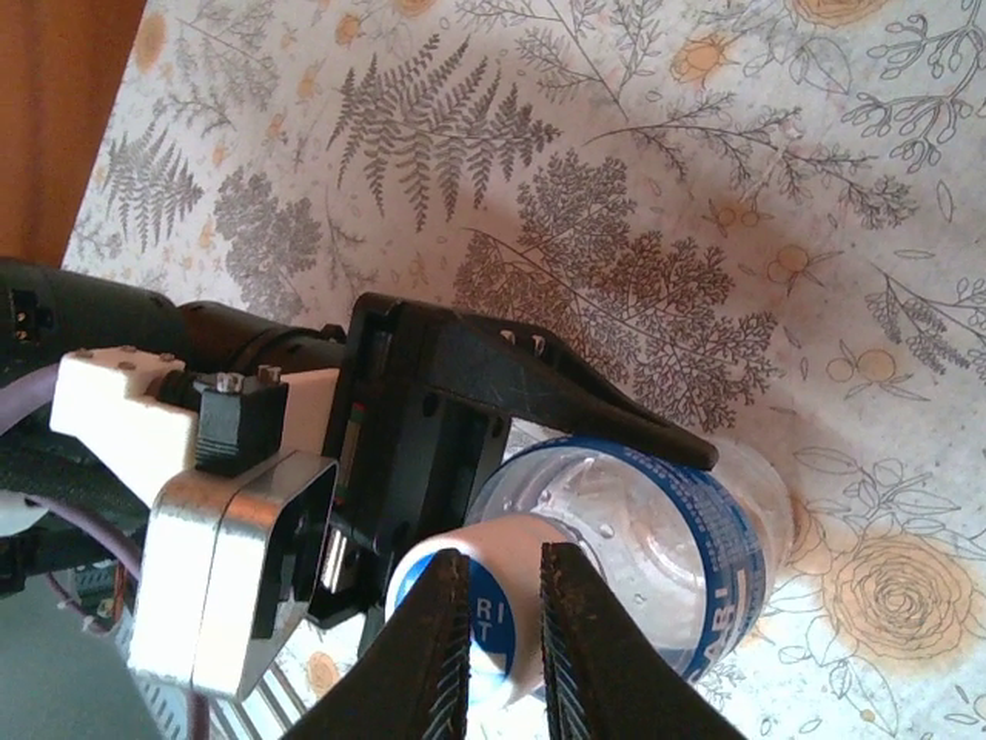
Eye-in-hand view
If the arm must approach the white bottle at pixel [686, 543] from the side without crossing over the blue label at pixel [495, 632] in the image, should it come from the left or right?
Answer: Right
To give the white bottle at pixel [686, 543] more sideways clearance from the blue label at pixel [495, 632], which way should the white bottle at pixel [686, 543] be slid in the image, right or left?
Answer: Right
